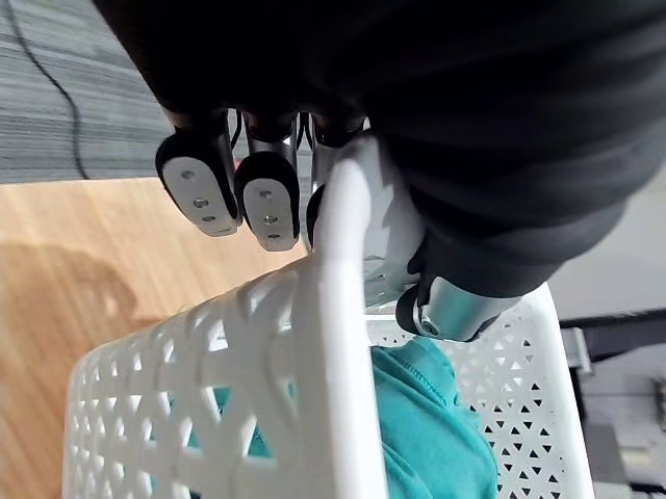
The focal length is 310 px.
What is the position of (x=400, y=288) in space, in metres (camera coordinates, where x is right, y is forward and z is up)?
(0.020, 0.103, -0.010)

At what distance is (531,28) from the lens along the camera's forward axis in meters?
0.042

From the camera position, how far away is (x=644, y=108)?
0.047m

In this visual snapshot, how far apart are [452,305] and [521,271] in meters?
0.022

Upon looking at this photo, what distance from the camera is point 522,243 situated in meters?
0.066

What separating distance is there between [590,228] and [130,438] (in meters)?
0.164

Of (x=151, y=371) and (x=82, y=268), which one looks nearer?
(x=151, y=371)

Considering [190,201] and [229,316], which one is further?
[190,201]

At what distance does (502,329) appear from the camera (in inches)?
8.55

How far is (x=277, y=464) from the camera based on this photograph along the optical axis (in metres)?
0.062

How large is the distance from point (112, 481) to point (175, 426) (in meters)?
0.074

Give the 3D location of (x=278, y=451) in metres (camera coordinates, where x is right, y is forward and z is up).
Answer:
(-0.012, 0.062, -0.038)

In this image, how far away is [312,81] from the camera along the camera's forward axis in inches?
2.43

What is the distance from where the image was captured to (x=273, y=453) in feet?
0.209

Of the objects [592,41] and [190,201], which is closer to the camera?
[592,41]

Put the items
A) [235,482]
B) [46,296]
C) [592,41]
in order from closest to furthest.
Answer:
[592,41] < [235,482] < [46,296]

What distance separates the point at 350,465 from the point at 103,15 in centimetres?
9.2

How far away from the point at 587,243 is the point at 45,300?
278mm

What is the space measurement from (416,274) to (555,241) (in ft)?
0.125

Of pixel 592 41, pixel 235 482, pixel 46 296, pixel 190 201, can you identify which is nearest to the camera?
pixel 592 41

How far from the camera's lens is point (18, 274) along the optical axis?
7.61 inches

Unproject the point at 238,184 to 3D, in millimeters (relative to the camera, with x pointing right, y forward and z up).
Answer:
(-33, 102, 25)

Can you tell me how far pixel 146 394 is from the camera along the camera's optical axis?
112 mm
